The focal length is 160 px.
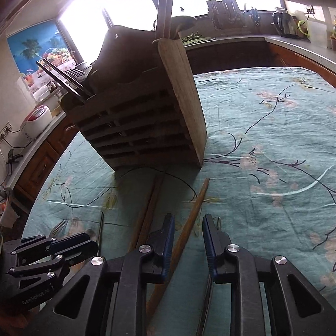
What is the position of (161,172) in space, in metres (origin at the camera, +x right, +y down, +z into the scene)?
(-0.008, 0.005, 0.195)

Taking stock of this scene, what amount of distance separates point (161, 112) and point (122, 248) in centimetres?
13.9

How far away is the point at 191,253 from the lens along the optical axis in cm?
11.9

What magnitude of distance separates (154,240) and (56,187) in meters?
0.343

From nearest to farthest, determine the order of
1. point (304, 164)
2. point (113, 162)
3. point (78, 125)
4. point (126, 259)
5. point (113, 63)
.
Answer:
point (126, 259), point (304, 164), point (113, 63), point (78, 125), point (113, 162)

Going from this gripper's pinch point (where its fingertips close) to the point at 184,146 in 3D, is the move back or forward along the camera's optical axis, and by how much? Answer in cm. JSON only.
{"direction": "forward", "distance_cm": 3.6}

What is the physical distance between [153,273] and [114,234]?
115mm

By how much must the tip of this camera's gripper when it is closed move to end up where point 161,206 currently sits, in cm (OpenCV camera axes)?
(-2.3, -0.4, 3.7)

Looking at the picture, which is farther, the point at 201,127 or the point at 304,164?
the point at 201,127

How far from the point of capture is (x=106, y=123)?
0.540 feet

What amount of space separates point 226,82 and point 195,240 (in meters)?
0.330

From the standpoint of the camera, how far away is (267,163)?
143mm

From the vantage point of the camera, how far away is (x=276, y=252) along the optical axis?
0.290 ft

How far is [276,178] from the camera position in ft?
0.420

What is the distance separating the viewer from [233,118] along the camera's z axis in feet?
0.695

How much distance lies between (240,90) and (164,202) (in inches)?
10.18

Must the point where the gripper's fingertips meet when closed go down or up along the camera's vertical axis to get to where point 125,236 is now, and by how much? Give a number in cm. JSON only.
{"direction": "down", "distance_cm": 2.8}

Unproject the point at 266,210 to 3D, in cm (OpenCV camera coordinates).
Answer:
(8.3, 3.6, 11.5)

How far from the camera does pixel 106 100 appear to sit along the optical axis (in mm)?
138

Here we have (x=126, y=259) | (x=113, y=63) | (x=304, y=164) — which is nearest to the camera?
(x=126, y=259)

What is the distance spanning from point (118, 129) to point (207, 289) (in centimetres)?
17.4

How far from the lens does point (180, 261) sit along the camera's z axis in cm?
11.7

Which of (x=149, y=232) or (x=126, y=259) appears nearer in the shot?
(x=126, y=259)

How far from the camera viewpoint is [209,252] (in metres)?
0.076

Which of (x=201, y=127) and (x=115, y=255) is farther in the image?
(x=201, y=127)

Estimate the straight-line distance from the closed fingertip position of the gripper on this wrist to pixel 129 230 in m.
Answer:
0.070

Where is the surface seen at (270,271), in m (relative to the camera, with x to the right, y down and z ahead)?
(0.049, 0.051, 0.054)
